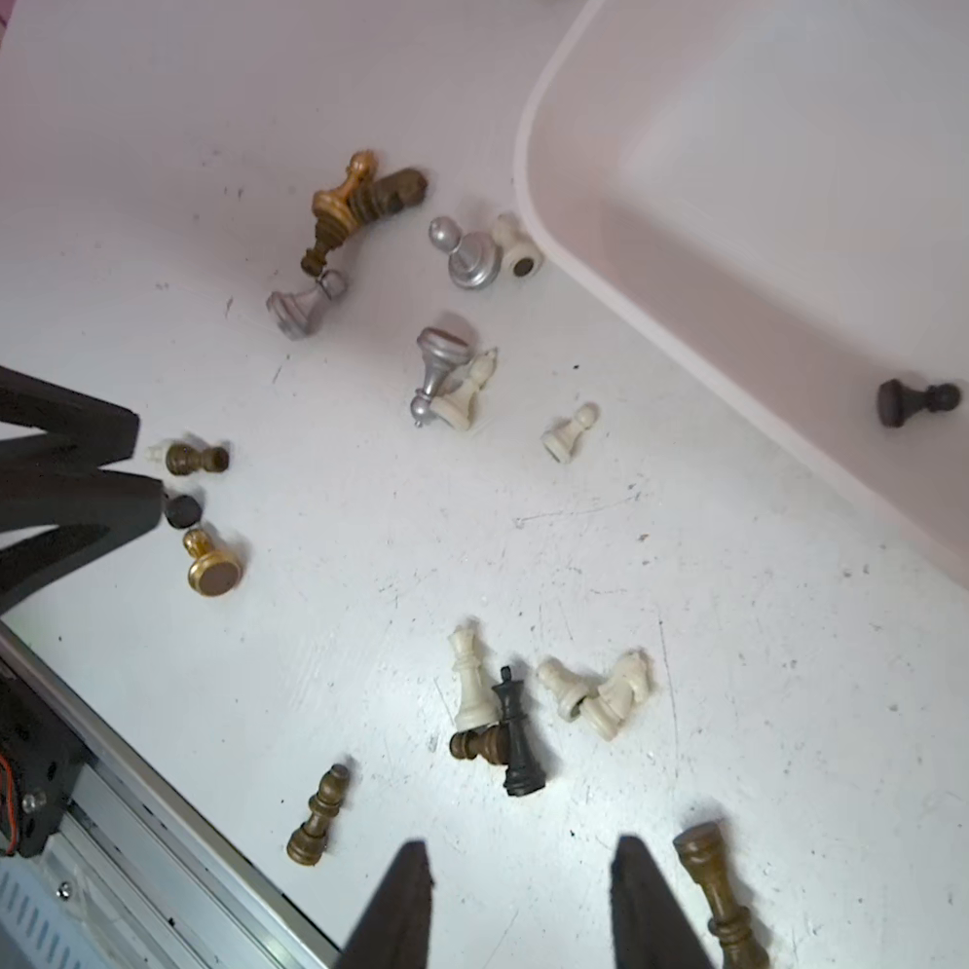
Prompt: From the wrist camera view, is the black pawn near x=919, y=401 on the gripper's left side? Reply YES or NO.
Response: NO.

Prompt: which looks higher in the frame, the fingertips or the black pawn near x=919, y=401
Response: The black pawn near x=919, y=401 is higher in the frame.

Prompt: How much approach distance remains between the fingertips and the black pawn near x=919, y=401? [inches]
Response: Approx. 6.3 inches.

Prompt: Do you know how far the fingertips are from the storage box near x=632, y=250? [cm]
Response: The gap is 24.9 centimetres.

